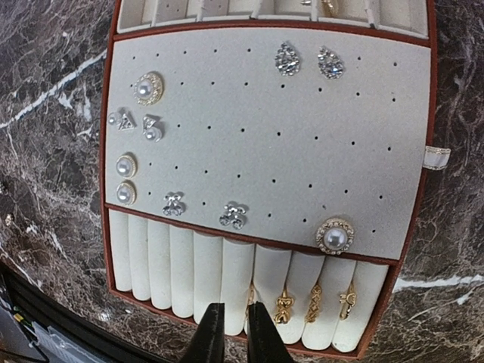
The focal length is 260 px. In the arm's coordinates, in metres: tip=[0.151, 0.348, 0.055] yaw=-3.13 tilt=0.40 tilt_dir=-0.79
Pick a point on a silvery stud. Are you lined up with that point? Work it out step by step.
Silvery stud: pixel (288, 62)
Where the gripper would land: (249, 286)
Offset right in the picture ≈ 0.016 m
Offset up in the picture ≈ 0.096 m
Picture right, in the arm's axes = (cos(yaw), sin(yaw)) = (cos(-3.13), sin(-3.13)) = (-1.000, -0.012)
Picture up, in the arm's axes = (-sin(yaw), cos(yaw)) = (0.012, -1.000)
Move = offset right × picture right + offset up × picture up = 0.016 × (-1.000, -0.012) + 0.096 × (0.012, -1.000) = (-0.015, -0.096) m
Goal = tip + move = (0.151, 0.348) + (-0.015, -0.096) = (0.136, 0.252) m
Length of the move = √((-0.015)² + (-0.096)²) = 0.097 m
Lined up (within 0.02 m)? 0.097 ≥ 0.02, so no
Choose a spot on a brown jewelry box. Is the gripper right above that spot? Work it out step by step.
Brown jewelry box: pixel (431, 43)
Where the gripper would land: (249, 286)
Offset right in the picture ≈ 0.076 m
Offset up in the picture ≈ 0.108 m
Picture right, in the arm's axes = (cos(yaw), sin(yaw)) = (cos(-3.13), sin(-3.13)) = (-1.000, -0.012)
Picture up, in the arm's axes = (-sin(yaw), cos(yaw)) = (0.012, -1.000)
Move = offset right × picture right + offset up × picture up = 0.076 × (-1.000, -0.012) + 0.108 × (0.012, -1.000) = (-0.075, -0.109) m
Goal = tip + move = (0.151, 0.348) + (-0.075, -0.109) = (0.076, 0.239) m
Length of the move = √((-0.075)² + (-0.109)²) = 0.132 m
Lined up (within 0.02 m)? 0.132 ≥ 0.02, so no
